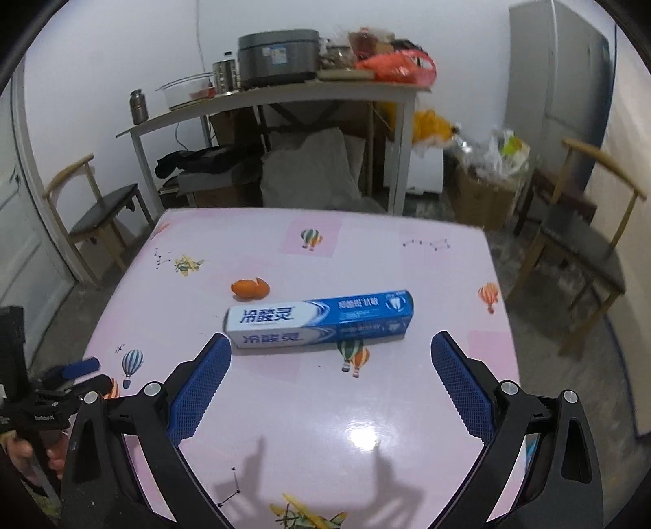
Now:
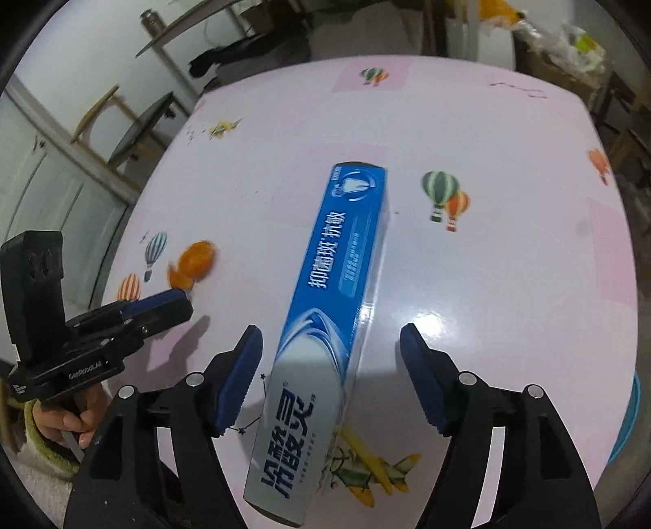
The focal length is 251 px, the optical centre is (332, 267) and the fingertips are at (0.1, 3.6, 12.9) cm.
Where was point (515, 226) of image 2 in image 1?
[404, 370]
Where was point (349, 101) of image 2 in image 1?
[290, 266]
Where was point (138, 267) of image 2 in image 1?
[115, 373]
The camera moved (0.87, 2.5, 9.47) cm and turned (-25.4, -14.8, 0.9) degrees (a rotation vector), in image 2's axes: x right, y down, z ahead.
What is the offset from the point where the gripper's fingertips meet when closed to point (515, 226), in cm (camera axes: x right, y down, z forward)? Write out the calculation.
Match in image 1: (404, 370)
Lens distortion: too large to triangulate
Depth by eye ≈ 14.1 cm
Right of the camera ≈ 12.9 cm
Down from the camera ≈ -2.9 cm
From the fingertips = (right, down, depth) − fingertips = (12.9, -2.9, 14.1) − (0.1, 3.6, 12.9) = (12.8, -6.5, 1.2) cm
Between the fingers? no
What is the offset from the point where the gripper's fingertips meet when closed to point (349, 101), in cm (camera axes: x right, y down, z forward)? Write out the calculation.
Match in image 1: (290, 266)
Lens distortion: too large to triangulate
Depth by eye ≈ 23.7 cm
Right of the camera ≈ 1.8 cm
Down from the camera ≈ -18.6 cm
From the fingertips = (right, down, depth) − fingertips = (1.8, -18.6, 23.7) − (0.1, 3.6, 12.9) = (1.7, -22.2, 10.8) cm
Between the fingers? no
